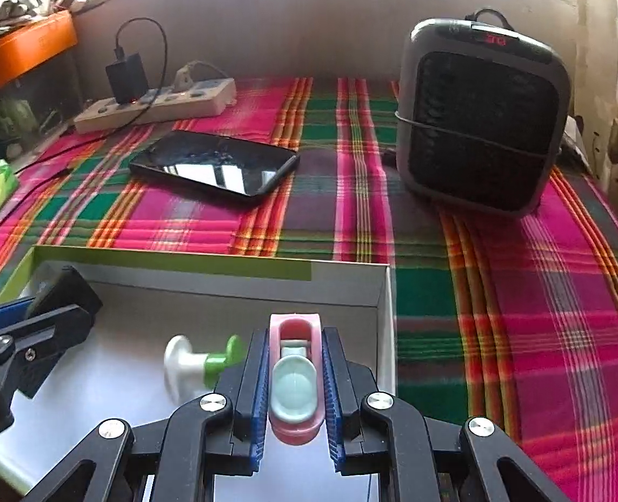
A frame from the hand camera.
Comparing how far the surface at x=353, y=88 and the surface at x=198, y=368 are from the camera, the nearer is the surface at x=198, y=368.
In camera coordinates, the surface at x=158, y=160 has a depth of 0.284 m.
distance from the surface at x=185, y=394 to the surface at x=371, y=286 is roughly 0.103 m
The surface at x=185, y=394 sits 0.133 m from the camera.
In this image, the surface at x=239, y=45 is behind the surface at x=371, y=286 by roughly 0.279 m.
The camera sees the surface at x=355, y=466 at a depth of 0.065 m.
